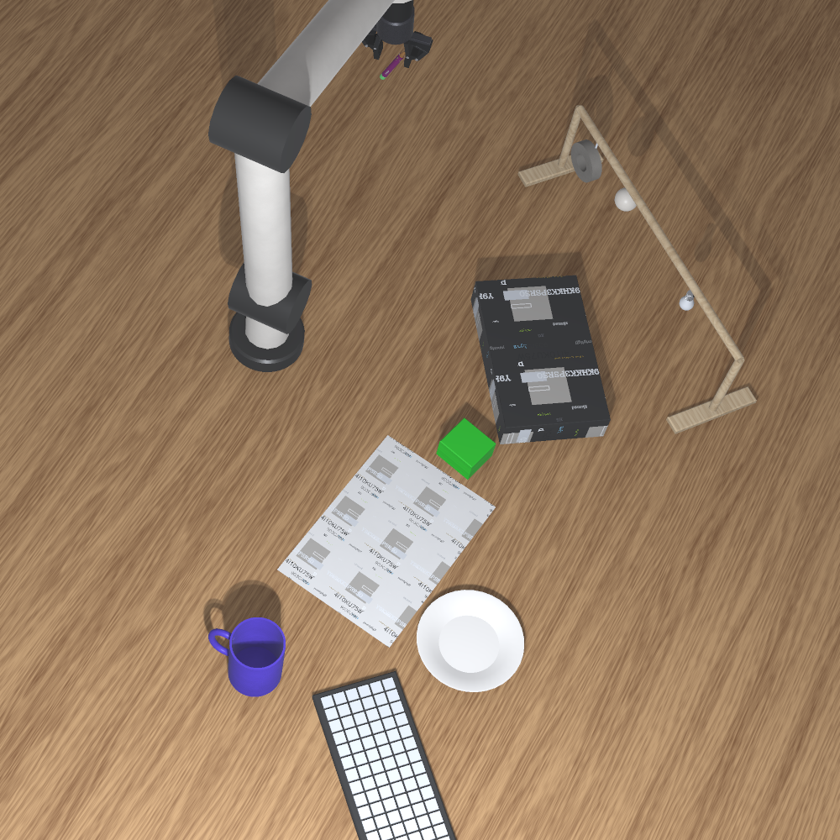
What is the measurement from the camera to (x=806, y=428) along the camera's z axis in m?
2.75

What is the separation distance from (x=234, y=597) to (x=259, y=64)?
1047 mm

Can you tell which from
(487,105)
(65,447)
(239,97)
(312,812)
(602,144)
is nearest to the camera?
(239,97)

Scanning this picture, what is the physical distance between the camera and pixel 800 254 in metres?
2.93

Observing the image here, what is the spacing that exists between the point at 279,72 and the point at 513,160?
88.4 centimetres

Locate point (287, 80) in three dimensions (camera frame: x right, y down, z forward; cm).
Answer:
(-17.1, -44.0, 213.4)

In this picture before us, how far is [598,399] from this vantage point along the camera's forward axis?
266.5cm

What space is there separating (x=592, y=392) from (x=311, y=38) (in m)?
0.78

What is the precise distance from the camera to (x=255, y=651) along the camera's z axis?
244.1 centimetres

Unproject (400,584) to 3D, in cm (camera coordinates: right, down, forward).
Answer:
(-3.0, 25.2, 252.6)

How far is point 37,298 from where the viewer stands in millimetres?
2695

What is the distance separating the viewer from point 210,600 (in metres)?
2.48

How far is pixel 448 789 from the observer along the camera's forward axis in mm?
2379

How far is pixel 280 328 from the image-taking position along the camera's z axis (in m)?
2.56

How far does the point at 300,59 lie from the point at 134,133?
2.585ft

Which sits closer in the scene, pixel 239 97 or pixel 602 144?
pixel 239 97

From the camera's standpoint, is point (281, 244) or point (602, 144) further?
point (602, 144)
